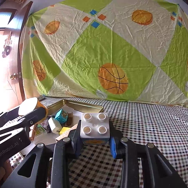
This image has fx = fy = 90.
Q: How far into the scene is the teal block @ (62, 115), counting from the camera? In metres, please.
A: Roughly 0.273 m.
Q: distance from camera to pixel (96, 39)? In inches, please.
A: Roughly 15.8 in.
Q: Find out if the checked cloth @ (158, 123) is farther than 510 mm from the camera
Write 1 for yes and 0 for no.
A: 0
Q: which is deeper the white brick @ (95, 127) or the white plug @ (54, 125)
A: The white plug sits farther back.
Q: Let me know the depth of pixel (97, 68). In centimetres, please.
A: Estimated at 44.5 cm.
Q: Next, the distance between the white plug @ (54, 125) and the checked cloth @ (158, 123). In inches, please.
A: About 14.2 in apart.
